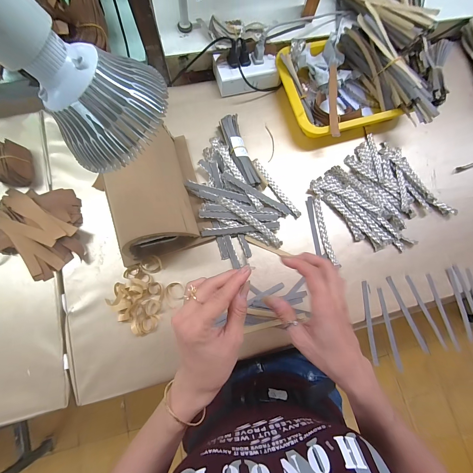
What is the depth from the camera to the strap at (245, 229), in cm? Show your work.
Opposite edges: (200, 232), (279, 226)
True span across the view ≈ 13.9 cm
Apparent span = √((279 - 200)² + (232 - 226)²) = 79 px
Focal length ≈ 230 px
Distance = focal length × true span / apparent span = 230 × 13.9 / 79 = 40.5 cm
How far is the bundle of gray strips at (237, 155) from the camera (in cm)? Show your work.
Opposite edges: (226, 115), (252, 186)
True span across the view ≈ 14.2 cm
Apparent span = √((252 - 226)² + (186 - 115)²) = 76 px
Distance = focal length × true span / apparent span = 230 × 14.2 / 76 = 43.0 cm
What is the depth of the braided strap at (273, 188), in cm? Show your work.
Opposite edges: (252, 161), (298, 217)
True span across the view ≈ 13.7 cm
Apparent span = √((298 - 252)² + (217 - 161)²) = 72 px
Distance = focal length × true span / apparent span = 230 × 13.7 / 72 = 43.8 cm
